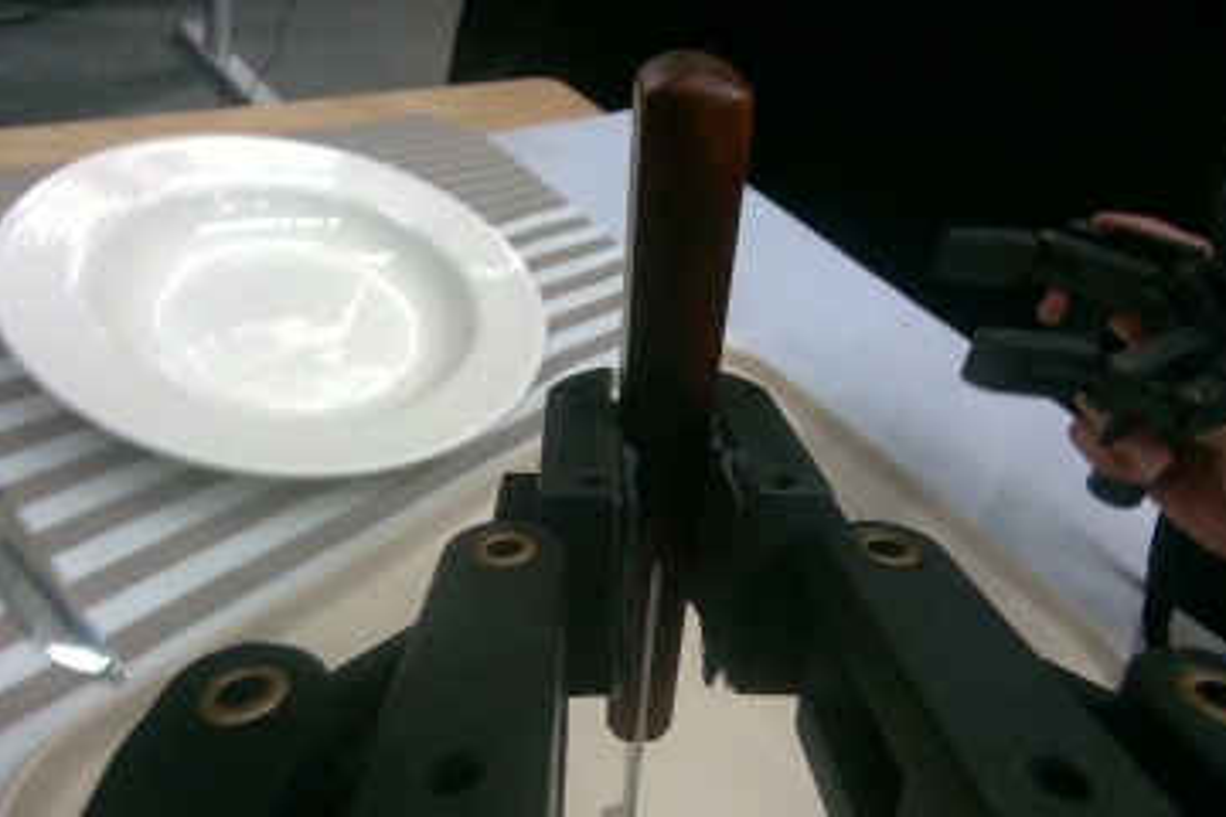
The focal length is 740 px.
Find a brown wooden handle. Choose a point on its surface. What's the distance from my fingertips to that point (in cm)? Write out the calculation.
Where the fingertips would meet: at (645, 458), depth ≈ 11.4 cm
Brown wooden handle: at (689, 93), depth ≈ 7.2 cm
Forward = object depth - fingertip depth = 7.2 - 11.4 = -4.2 cm
Right of the fingertips ≈ 0.1 cm
Down from the fingertips ≈ -3.9 cm
Total distance = √(forward² + right² + down²) = √((-4.2)² + 0.1² + (-3.9)²) = 5.7 cm
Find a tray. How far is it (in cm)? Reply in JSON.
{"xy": [706, 777], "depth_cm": 25.4}
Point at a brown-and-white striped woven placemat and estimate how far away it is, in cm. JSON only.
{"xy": [182, 546], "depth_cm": 24.9}
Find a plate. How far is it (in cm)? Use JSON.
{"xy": [267, 308], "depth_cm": 32.8}
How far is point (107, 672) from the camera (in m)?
0.215
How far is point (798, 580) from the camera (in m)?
0.078
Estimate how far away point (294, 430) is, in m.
0.268
